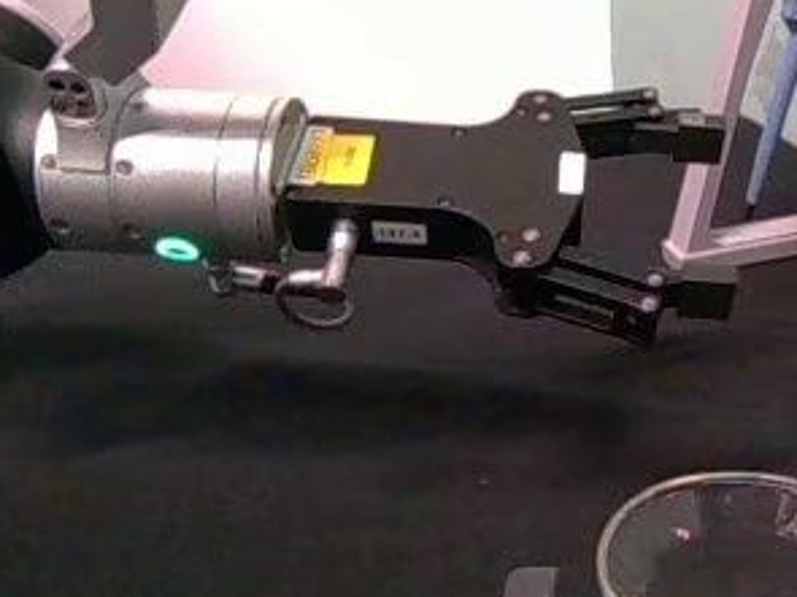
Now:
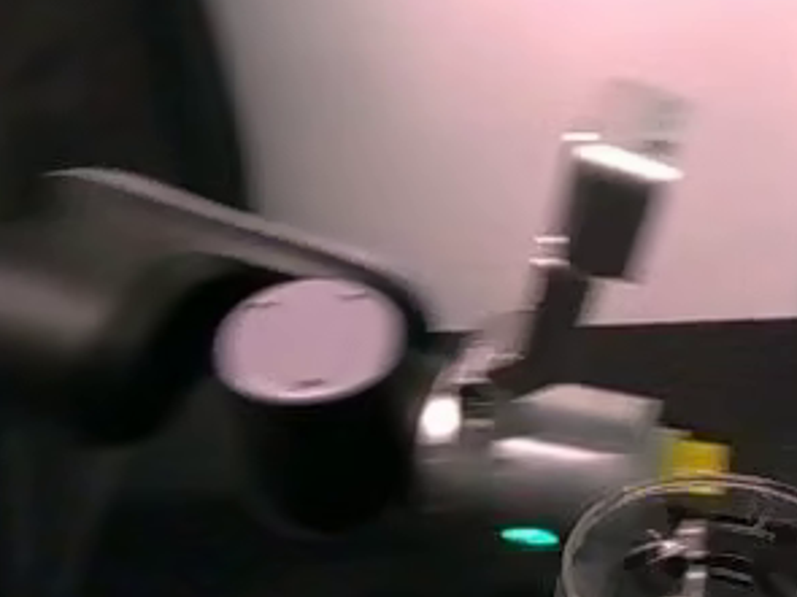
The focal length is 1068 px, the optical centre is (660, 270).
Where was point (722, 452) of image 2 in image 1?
[367, 144]
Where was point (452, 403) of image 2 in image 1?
[49, 104]
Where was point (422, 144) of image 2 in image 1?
hidden
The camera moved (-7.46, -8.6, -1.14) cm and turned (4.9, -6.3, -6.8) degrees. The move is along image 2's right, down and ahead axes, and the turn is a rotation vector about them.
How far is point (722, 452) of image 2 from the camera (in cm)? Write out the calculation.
Same point in image 1: (367, 144)
Lens distortion: small
Corrected for the turn = (367, 144) rotated by (-4.9, 6.3, 6.8) degrees = (503, 212)
Disparity in y = 212 − 452 = -240 px
Pixels from centre = 212 − 270 = -58 px
Depth = (focal length × move down − pixels from centre × move ahead) / disparity = (1068 × (-8.6) − (-58) × (-1.14)) / (-240) = (-9184.8 − 66.12) / (-240) = -9250.92 / (-240) = 38.5 cm
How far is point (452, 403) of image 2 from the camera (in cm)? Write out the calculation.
Same point in image 1: (49, 104)
Lens distortion: small
Corrected for the turn = (49, 104) rotated by (-4.9, 6.3, 6.8) degrees = (219, 143)
Disparity in y = 143 − 403 = -260 px
Pixels from centre = 143 − 270 = -127 px
Depth = (focal length × move down − pixels from centre × move ahead) / disparity = (1068 × (-8.6) − (-127) × (-1.14)) / (-260) = (-9184.8 − 144.78) / (-260) = -9329.58 / (-260) = 35.9 cm
